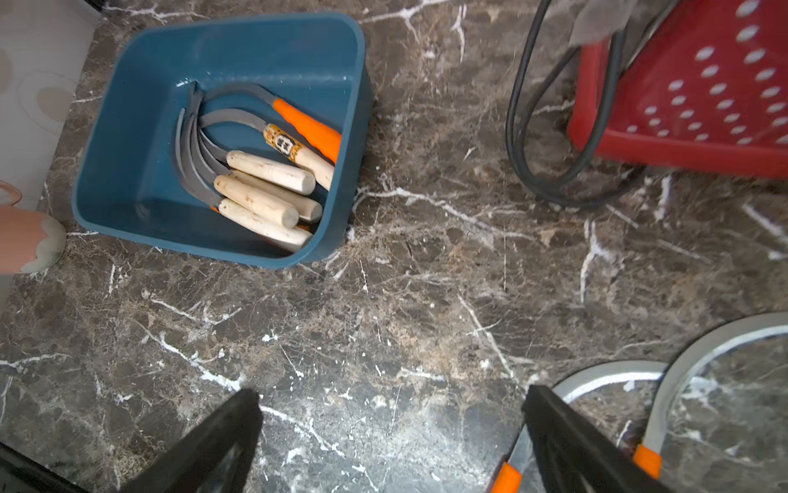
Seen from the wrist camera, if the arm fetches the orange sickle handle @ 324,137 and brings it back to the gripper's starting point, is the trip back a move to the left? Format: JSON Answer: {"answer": "no"}
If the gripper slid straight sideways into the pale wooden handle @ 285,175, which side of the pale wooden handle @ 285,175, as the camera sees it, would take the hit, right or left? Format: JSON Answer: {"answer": "right"}
